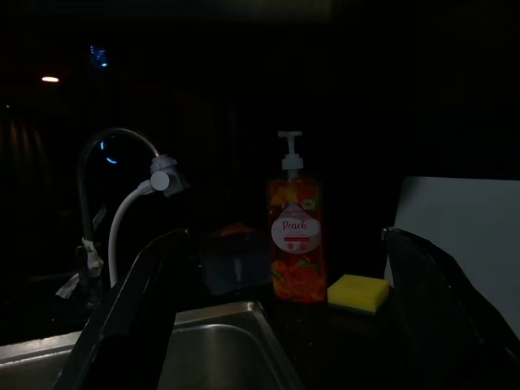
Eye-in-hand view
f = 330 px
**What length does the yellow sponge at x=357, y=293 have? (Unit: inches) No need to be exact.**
roughly 3 in

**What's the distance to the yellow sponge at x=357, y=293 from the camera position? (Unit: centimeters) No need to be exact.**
roughly 47 cm

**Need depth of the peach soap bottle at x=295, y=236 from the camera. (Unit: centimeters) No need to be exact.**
roughly 49 cm

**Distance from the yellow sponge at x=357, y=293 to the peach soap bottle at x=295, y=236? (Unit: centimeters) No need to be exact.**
roughly 12 cm

